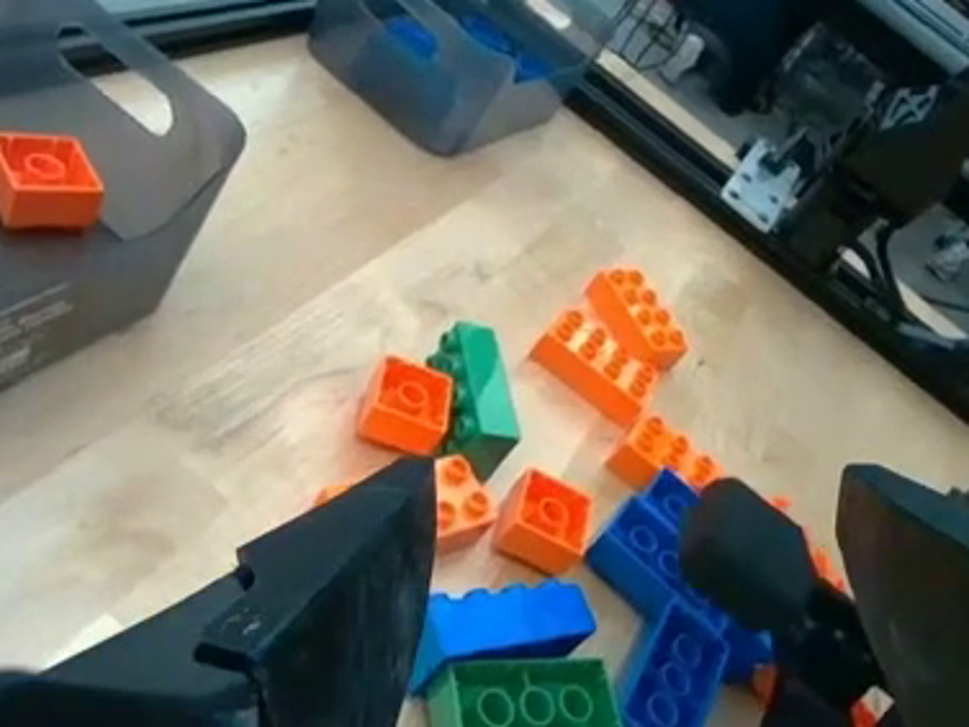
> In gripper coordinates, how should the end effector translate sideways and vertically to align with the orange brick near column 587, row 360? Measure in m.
right: 0.002 meters / down: 0.093 meters
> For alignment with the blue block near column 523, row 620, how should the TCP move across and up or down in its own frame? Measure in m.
left: 0.024 meters / down: 0.129 meters
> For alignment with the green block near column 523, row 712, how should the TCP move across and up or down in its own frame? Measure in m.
left: 0.024 meters / down: 0.152 meters
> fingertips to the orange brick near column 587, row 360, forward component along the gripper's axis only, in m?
approximately 0.312 meters
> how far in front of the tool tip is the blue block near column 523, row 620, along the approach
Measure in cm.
approximately 14.6 centimeters
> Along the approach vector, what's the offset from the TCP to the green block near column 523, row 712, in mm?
approximately 126 millimeters
